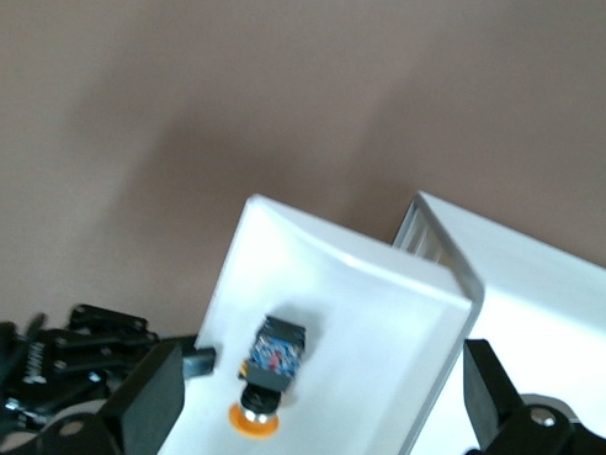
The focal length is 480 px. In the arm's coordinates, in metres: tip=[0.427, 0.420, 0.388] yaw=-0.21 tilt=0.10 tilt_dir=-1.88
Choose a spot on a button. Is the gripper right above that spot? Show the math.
Button: at (272, 361)
Spot straight below the gripper: (345, 155)
Error right in the image ~ -0.048 m
Error up in the image ~ -0.105 m
Image right, in the arm's axes = (cos(yaw), sin(yaw)) = (cos(-0.21), sin(-0.21)) = (0.978, -0.208)
Image up, in the arm's axes = (-sin(yaw), cos(yaw)) = (0.208, 0.978)
Move = error right * image right + error up * image up = -0.048 * (0.978, -0.208) + (-0.105) * (0.208, 0.978) = (-0.069, -0.093) m
Target = tip + move = (0.427, 0.420) + (-0.069, -0.093) = (0.358, 0.327) m
Length of the move = sqrt((-0.069)**2 + (-0.093)**2) = 0.116 m
Lined up (within 0.02 m)? 0.116 >= 0.02, so no
